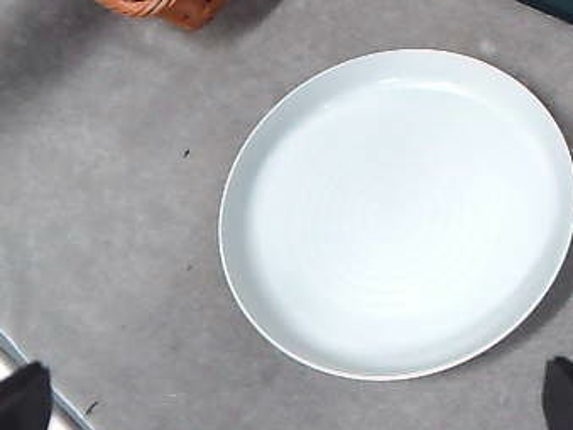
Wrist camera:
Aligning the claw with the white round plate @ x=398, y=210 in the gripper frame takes 5 cm right and 8 cm down.
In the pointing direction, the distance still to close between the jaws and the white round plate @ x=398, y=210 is 27 cm.
